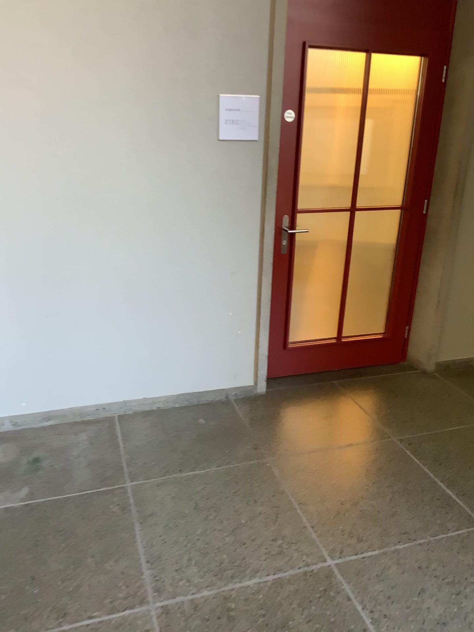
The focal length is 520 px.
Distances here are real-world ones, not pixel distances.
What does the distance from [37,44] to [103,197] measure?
711 millimetres

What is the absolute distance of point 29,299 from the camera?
2646mm

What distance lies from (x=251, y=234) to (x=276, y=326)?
0.69 meters

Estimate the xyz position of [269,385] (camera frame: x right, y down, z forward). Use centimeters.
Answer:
(21, 49, 335)

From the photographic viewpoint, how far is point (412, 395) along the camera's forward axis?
3271 mm

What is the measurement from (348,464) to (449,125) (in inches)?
81.6

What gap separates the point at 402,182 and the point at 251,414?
1.72m

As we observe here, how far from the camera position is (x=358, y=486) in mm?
2438

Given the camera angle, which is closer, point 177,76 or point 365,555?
point 365,555

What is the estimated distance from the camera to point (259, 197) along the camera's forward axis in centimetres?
292

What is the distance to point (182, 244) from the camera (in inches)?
111

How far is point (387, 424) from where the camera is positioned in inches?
116

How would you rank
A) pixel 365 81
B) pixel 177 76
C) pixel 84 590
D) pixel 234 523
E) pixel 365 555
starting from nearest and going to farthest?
pixel 84 590, pixel 365 555, pixel 234 523, pixel 177 76, pixel 365 81

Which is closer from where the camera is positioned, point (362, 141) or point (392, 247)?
point (362, 141)

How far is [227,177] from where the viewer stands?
277cm

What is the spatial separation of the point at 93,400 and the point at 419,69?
8.71 feet

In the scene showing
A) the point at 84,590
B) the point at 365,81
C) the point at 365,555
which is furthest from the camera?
the point at 365,81

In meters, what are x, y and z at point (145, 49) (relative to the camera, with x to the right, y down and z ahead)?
(-0.42, -1.20, 2.43)

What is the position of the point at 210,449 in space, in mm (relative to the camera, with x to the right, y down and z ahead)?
(-134, 717, 2682)

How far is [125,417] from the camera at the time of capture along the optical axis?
9.66 feet

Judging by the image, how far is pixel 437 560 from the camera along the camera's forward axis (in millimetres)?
2041

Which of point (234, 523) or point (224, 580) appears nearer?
point (224, 580)

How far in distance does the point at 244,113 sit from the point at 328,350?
164 cm
